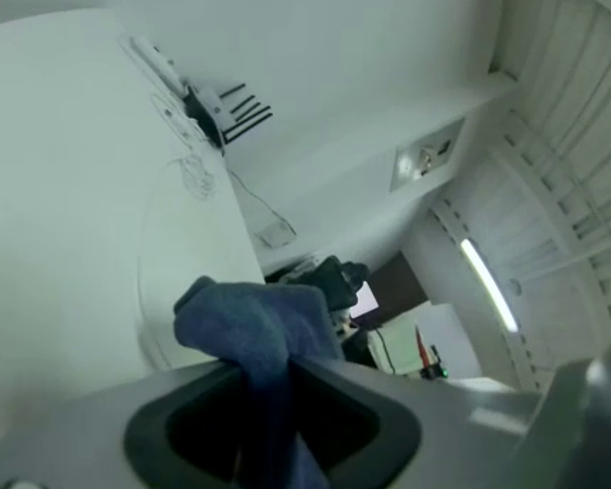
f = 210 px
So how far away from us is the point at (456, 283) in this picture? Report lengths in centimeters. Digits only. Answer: 319.9
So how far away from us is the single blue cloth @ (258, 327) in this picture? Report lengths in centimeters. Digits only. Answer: 9.5
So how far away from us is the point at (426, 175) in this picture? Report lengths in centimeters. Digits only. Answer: 160.3
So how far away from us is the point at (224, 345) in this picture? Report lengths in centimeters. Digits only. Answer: 8.8
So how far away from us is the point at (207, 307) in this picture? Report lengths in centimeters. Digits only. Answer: 9.3
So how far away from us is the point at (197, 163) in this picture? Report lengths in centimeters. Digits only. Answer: 41.0
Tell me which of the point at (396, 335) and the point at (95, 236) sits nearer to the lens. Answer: point at (95, 236)
